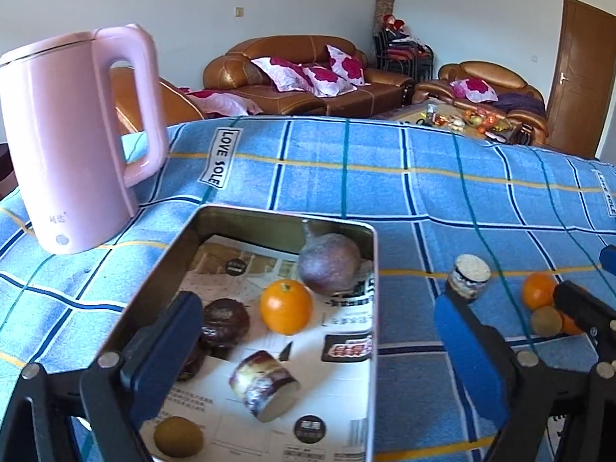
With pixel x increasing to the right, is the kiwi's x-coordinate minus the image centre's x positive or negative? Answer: negative
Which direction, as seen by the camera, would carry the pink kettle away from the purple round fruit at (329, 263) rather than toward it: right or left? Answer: left
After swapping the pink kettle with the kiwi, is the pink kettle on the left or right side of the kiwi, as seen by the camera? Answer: right
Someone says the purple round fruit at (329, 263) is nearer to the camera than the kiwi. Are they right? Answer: no
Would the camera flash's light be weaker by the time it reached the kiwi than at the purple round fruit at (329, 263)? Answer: no
